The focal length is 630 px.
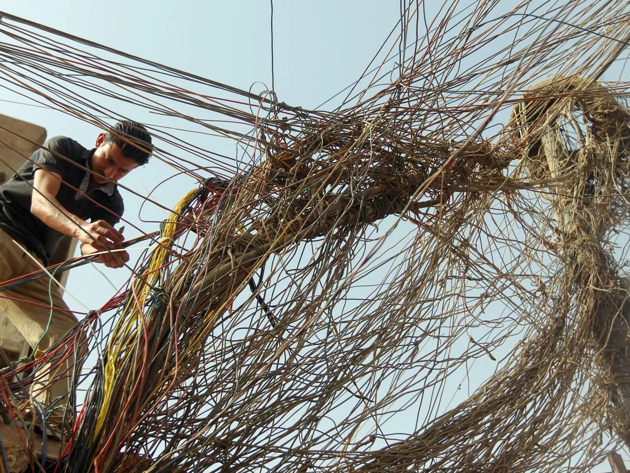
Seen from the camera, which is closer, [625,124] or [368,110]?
[368,110]

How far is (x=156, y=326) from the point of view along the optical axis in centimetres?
262

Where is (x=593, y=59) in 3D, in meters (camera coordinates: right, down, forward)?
(1.59, -1.01, 3.56)

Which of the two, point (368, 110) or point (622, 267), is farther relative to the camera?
point (622, 267)

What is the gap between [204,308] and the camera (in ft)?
9.11

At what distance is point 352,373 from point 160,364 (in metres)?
0.89

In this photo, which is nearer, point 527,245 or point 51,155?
point 51,155

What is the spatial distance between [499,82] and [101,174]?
228 cm

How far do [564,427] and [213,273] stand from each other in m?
2.19

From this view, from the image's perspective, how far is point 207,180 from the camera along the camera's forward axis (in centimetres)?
323

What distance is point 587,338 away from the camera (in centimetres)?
381

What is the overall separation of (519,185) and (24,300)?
2.72 m

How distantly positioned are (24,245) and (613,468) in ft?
11.4

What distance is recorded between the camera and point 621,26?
10.9ft

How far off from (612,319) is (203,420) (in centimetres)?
261

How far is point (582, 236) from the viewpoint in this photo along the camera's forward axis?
157 inches

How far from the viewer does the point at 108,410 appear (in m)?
2.43

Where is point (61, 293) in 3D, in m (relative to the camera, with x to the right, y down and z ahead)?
(-1.59, 0.36, 3.95)

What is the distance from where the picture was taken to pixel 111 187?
3675mm

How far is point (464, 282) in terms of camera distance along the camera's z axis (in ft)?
12.6

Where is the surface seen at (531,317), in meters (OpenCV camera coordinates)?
(1.33, 0.50, 3.82)
